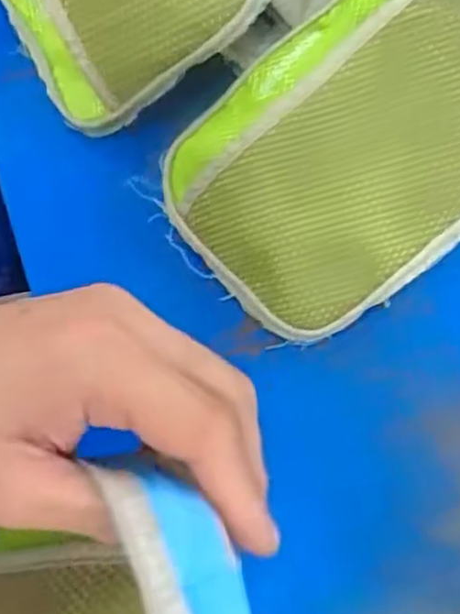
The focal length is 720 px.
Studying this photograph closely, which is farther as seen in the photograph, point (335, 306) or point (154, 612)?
point (335, 306)

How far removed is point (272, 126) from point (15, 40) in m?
0.162

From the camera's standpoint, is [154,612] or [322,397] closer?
[154,612]

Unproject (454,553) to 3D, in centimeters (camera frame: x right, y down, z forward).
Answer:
(11.1, 12.2, 35.8)

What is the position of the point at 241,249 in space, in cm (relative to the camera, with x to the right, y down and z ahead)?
(0.5, -2.9, 37.2)

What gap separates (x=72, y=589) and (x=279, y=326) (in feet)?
0.576

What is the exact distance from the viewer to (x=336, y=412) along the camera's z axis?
0.371 m

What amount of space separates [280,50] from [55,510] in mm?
264

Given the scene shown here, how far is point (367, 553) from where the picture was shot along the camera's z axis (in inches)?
14.03

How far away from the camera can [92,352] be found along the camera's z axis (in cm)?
19.9

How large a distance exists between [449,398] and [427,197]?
0.104m

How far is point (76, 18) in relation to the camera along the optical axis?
376 millimetres

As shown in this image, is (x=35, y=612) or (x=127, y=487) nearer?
(x=127, y=487)

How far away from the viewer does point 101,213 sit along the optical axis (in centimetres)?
39.6

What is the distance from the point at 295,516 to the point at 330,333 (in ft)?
0.312

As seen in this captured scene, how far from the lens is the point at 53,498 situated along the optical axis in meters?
0.207

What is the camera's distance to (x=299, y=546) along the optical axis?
35.8cm

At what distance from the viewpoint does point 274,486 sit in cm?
36.6

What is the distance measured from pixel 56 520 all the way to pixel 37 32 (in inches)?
11.44

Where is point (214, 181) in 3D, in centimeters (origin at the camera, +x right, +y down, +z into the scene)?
(-0.8, -6.2, 36.6)

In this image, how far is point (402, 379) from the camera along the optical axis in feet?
1.248
